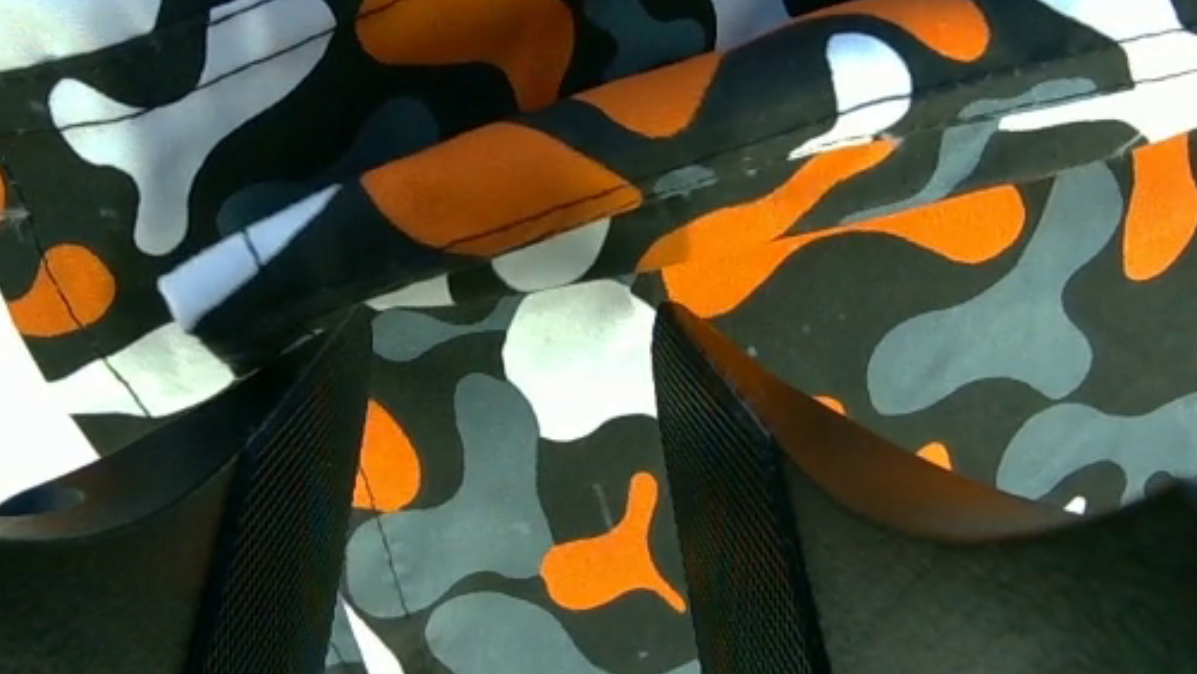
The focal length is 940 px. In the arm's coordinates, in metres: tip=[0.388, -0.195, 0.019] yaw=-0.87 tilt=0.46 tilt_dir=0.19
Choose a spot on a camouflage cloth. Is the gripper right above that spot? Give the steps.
Camouflage cloth: at (717, 65)
Going straight down, the gripper lands at: (500, 313)
Offset right in the picture ≈ 0.025 m
Offset up in the picture ≈ 0.045 m
Picture right, in the arm's axes = (cos(yaw), sin(yaw)) = (cos(-0.87), sin(-0.87)) = (0.645, -0.764)
Picture up, in the arm's axes = (-sin(yaw), cos(yaw)) = (0.764, 0.645)
Move = offset right * picture right + offset up * picture up = 0.025 * (0.645, -0.764) + 0.045 * (0.764, 0.645) = (0.051, 0.010) m
New position = tip + move = (0.388, -0.195) + (0.051, 0.010) = (0.439, -0.185) m
Distance to move = sqrt(0.051^2 + 0.010^2) = 0.052 m
Lined up (within 0.02 m)? 0.052 >= 0.02, so no
